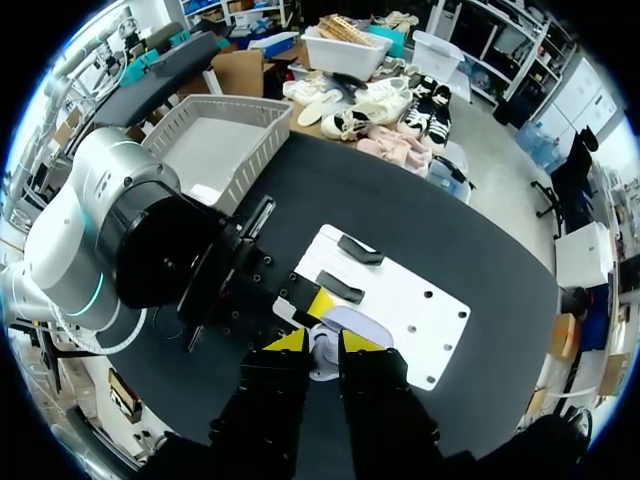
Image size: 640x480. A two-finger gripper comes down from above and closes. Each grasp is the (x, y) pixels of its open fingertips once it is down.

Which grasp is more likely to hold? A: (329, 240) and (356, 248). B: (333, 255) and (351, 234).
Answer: B

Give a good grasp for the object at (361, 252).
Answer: [[351, 265], [364, 242]]

